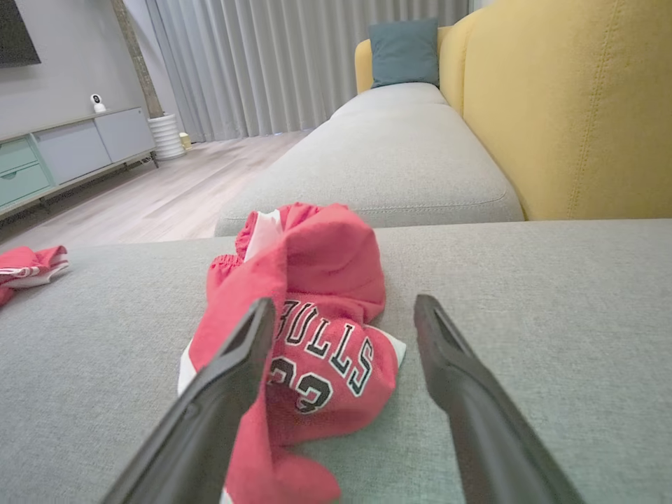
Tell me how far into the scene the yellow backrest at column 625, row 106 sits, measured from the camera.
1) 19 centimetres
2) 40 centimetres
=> 2
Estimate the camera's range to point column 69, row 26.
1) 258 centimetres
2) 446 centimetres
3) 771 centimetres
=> 1
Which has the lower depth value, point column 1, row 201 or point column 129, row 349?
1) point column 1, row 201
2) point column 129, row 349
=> 2
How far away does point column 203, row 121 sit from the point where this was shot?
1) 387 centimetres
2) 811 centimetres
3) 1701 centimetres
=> 1
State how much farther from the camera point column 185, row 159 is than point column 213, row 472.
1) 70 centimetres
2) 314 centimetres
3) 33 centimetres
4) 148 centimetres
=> 2
